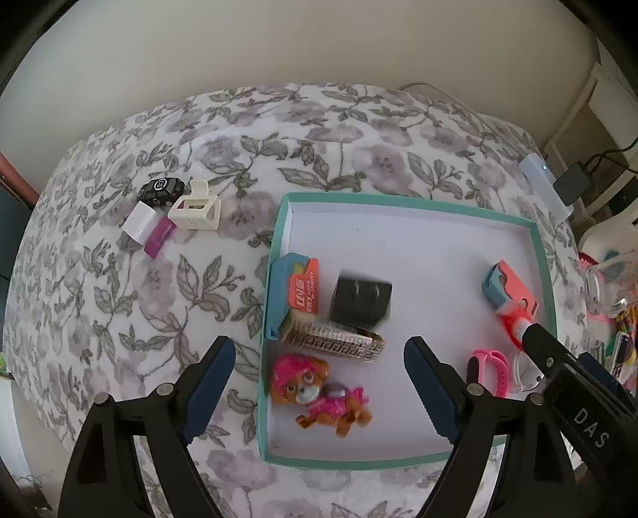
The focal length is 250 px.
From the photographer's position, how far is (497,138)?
0.286 meters

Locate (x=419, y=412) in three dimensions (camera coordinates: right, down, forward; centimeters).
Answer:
(8.8, 12.0, 17.5)

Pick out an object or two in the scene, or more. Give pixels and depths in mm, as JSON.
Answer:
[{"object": "teal-rimmed white tray", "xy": [275, 255], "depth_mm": 203}, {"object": "white-and-purple stick", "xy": [150, 229], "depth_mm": 235}, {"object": "orange knife pack", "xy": [299, 295], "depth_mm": 185}, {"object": "black charger", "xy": [360, 300], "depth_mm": 157}, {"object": "patterned box", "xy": [335, 343], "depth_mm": 169}]

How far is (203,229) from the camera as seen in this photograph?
0.797ft

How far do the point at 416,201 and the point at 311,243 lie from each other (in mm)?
108

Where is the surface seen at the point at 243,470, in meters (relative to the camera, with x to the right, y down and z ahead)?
(-0.069, 0.180, 0.164)

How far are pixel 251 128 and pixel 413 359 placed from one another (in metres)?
0.336

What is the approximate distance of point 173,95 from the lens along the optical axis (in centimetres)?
35.1

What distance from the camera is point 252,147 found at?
275 millimetres

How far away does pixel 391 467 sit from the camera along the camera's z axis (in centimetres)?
13.9

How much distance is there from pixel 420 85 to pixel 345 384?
0.480 m

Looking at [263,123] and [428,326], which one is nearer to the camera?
[428,326]

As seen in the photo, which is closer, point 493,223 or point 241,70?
point 493,223

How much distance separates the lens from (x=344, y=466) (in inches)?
5.67

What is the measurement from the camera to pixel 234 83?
1.147 ft

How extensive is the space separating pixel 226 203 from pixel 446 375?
257 millimetres

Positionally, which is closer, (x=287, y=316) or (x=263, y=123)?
(x=287, y=316)

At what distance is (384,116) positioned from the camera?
0.953ft
